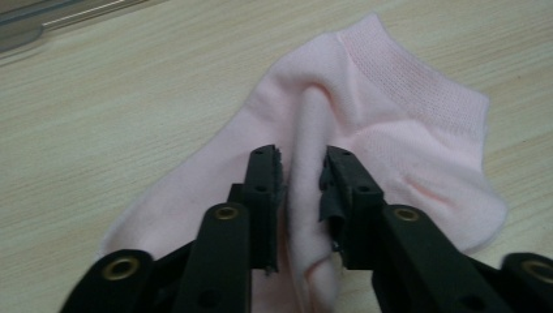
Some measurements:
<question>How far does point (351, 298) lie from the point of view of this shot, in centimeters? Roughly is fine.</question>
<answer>10</answer>
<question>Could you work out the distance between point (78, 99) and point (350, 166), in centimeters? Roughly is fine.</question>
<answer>12</answer>
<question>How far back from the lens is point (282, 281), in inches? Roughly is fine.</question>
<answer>4</answer>
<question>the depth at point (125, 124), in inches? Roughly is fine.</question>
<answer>5</answer>
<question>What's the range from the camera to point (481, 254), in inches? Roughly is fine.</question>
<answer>4</answer>
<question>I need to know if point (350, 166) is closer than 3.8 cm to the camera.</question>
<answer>No.</answer>
